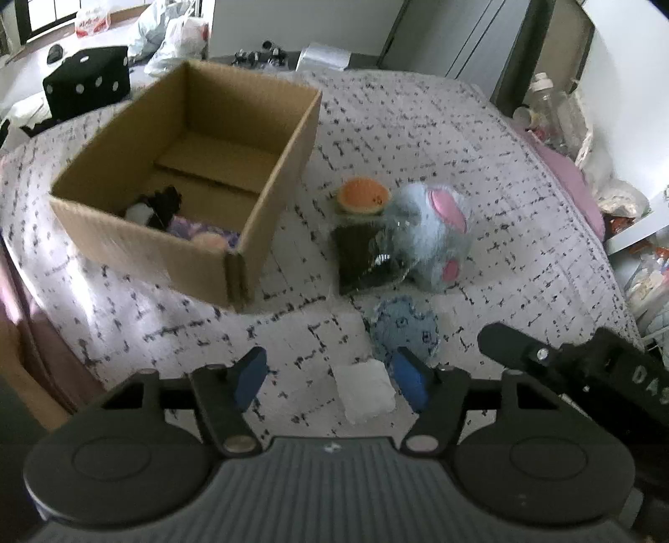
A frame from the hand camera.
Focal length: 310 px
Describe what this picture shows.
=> A black gripper with blue finger pads is held over a table with a patterned cover, on which sit an open cardboard box with a few items in it, a fluffy blue and pink toy, and several other small things.
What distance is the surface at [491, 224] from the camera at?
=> Looks like 35.9 centimeters.
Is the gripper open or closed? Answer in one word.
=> Open
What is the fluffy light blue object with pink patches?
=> It looks like a plush toy.
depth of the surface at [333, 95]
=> Close to 38.8 centimeters.
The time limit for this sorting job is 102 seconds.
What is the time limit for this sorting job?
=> The time limit is 102 seconds.
